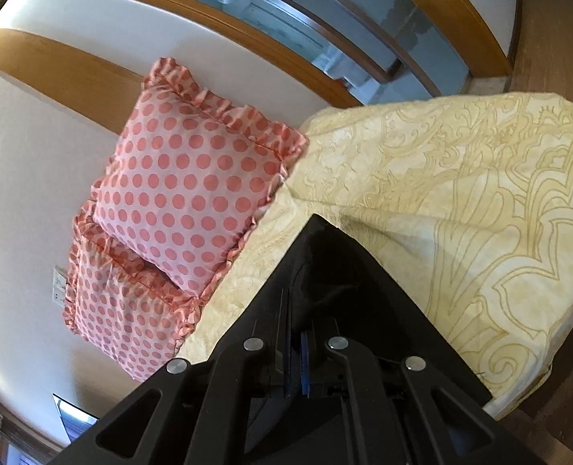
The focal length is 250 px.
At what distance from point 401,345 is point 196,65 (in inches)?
26.58

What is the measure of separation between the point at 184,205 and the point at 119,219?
0.182 m

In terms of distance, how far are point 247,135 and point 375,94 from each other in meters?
2.254

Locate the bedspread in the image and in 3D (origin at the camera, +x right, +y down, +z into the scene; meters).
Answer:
(476, 196), at (0.110, -0.021, 0.111)

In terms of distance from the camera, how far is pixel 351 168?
0.251 m

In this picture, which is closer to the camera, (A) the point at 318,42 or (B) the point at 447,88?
(B) the point at 447,88

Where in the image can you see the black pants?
(328, 269)

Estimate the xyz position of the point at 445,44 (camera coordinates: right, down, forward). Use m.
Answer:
(0.885, -1.072, 0.868)

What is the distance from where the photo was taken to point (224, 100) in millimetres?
491

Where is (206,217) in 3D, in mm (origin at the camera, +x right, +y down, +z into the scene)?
(-150, -28, 445)

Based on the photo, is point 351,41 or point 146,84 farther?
point 351,41

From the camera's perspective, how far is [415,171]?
16.6 centimetres

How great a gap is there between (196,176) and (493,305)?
1.486 ft

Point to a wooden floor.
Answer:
[569, 413]

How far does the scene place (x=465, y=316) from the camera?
0.092 metres

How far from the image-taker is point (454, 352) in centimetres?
8.5

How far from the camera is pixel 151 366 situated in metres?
0.591

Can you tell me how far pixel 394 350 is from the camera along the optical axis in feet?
0.332

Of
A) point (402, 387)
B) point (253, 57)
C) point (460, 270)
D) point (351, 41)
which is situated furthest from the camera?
point (351, 41)

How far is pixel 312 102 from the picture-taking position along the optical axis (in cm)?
59.0
